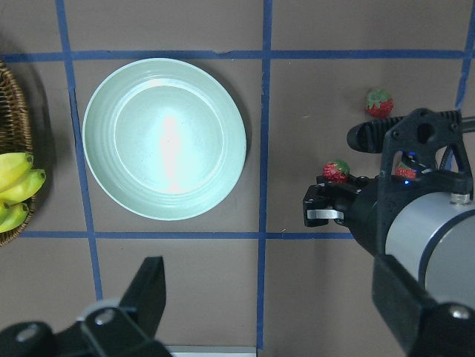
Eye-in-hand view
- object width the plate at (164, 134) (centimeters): 19.6
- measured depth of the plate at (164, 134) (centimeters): 43.6
